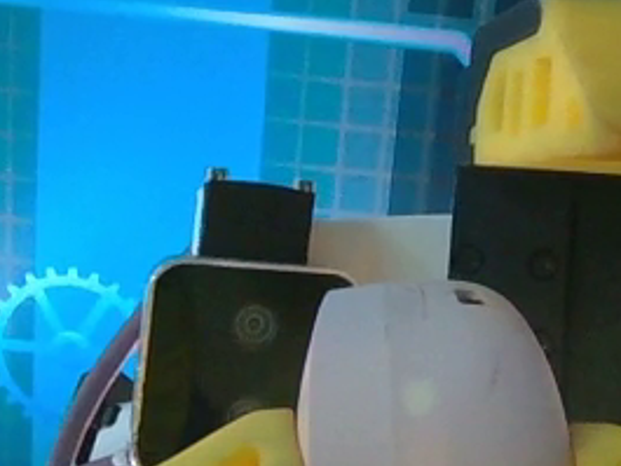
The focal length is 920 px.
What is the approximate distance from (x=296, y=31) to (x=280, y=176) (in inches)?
4.85

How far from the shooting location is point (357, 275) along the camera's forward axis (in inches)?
7.66

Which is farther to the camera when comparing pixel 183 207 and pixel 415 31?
pixel 183 207

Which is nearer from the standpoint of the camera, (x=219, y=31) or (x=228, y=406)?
(x=228, y=406)

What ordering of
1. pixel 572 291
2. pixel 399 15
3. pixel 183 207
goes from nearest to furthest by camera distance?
pixel 572 291, pixel 399 15, pixel 183 207

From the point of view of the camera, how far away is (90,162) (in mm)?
806

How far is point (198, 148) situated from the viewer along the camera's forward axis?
788 mm

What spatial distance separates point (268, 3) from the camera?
743mm

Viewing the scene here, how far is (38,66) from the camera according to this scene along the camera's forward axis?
788 millimetres

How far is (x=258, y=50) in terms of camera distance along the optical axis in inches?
29.73

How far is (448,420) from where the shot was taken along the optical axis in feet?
0.27

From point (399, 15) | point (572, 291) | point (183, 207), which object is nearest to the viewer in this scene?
point (572, 291)

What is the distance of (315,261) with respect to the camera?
19.6cm

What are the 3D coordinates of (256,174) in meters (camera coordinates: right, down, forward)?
(-0.044, -0.051, 0.787)

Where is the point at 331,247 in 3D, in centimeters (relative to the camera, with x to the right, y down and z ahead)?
(0.5, 0.3, 19.9)

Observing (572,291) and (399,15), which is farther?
(399,15)

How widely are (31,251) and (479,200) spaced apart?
0.71 m

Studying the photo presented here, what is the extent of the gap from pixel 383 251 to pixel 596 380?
52mm

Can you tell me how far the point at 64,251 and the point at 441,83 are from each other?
358 millimetres

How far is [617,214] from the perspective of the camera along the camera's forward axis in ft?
0.58

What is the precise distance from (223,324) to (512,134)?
71mm

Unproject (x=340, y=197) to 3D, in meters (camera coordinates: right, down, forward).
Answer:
(0.027, -0.031, 0.781)

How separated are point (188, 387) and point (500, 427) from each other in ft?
0.36
